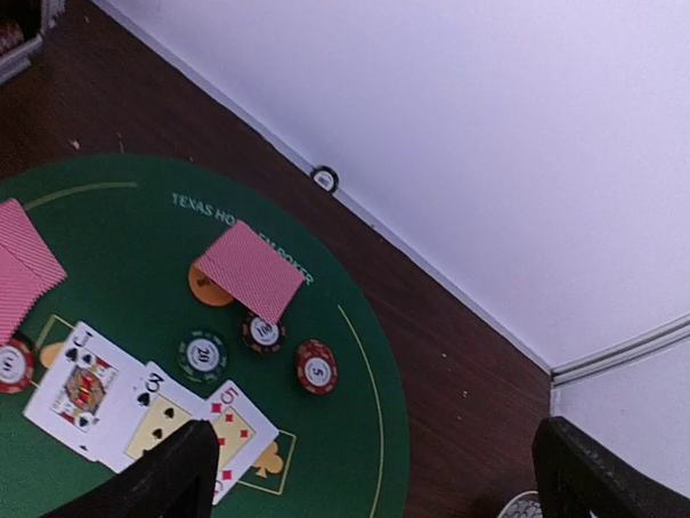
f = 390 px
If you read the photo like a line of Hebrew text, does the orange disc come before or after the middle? After.
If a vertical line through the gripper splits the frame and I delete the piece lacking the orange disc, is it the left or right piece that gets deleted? Right.
